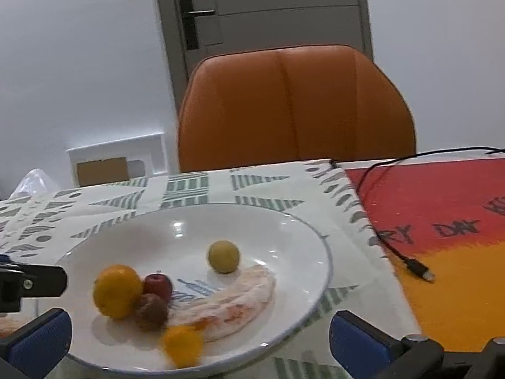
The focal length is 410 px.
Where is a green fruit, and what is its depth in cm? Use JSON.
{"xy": [224, 257], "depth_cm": 31.3}
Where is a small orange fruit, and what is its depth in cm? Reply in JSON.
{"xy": [119, 284], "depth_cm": 27.0}
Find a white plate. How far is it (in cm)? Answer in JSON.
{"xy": [170, 240], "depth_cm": 35.3}
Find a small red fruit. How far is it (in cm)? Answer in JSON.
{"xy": [158, 284], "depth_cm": 28.8}
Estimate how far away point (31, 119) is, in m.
1.77
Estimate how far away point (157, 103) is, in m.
1.71
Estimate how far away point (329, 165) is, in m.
0.51
